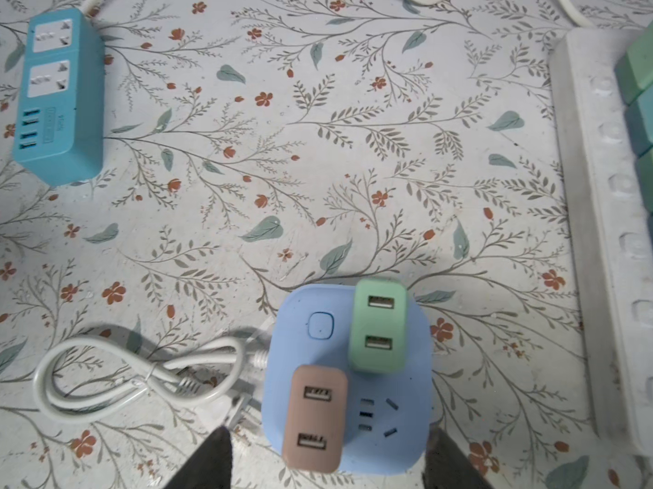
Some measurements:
<question>From this view, does the brownish-pink plug seen at [318, 419] appear wider than 4.1 cm?</question>
<answer>No</answer>
<question>Is the green plug seen at [378, 329] over 5 cm across?</question>
<answer>No</answer>
<question>Looking through the camera, how would the brownish-pink plug seen at [318, 419] have to move, left/right, up/down and forward/back, to end up at the pale blue square socket block seen at [387, 457]?</question>
<answer>Right: 3.6 cm, down: 3.5 cm and forward: 3.3 cm</answer>
